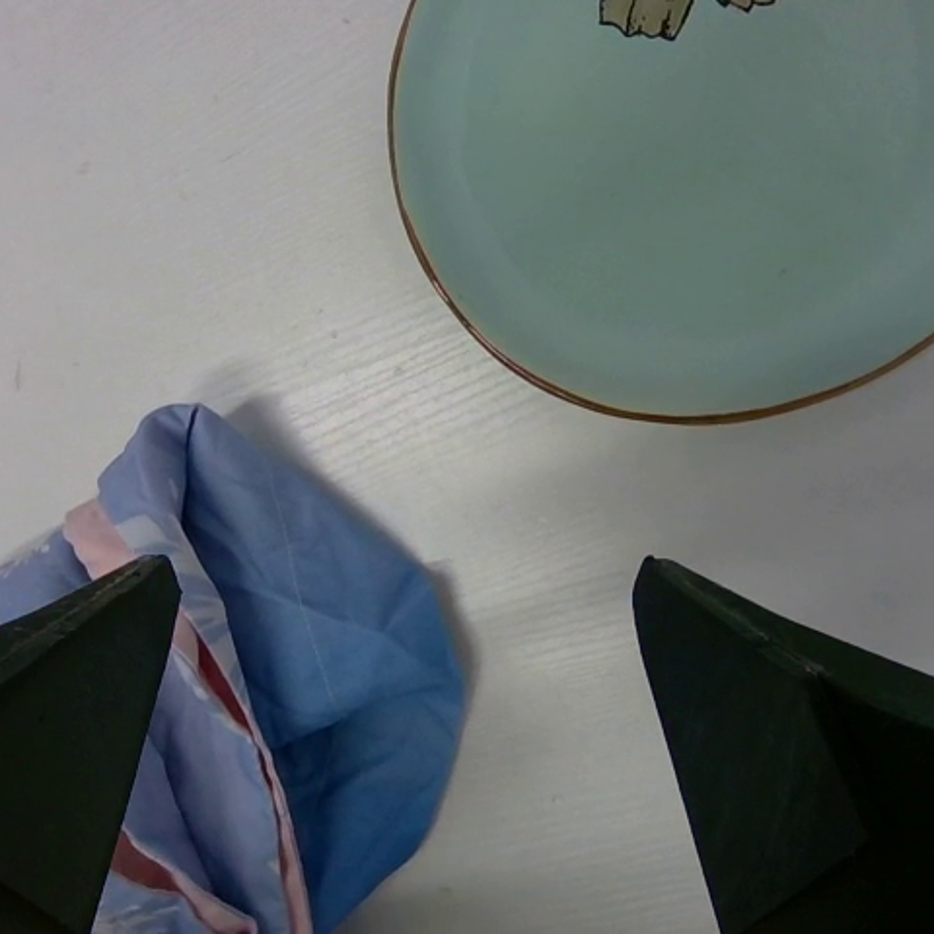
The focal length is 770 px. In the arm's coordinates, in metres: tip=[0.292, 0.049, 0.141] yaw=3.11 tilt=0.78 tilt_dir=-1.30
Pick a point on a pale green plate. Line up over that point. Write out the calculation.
Pale green plate: pixel (720, 195)
Where the gripper would land: (515, 477)
Gap right in the picture ~ 0.067 m
Gap up in the picture ~ 0.094 m
Picture right, in the arm's axes = (cos(yaw), sin(yaw)) = (cos(3.11), sin(3.11)) = (-1.000, 0.032)
Picture up, in the arm's axes = (-sin(yaw), cos(yaw)) = (-0.032, -1.000)
Move = gap right * picture right + gap up * picture up = 0.067 * (-1.000, 0.032) + 0.094 * (-0.032, -1.000) = (-0.070, -0.092) m
Goal = tip + move = (0.292, 0.049) + (-0.070, -0.092) = (0.222, -0.043) m
Length of the move = sqrt((-0.070)**2 + (-0.092)**2) = 0.116 m
Lined up before the move (within 0.02 m)? 0.116 >= 0.02, so no
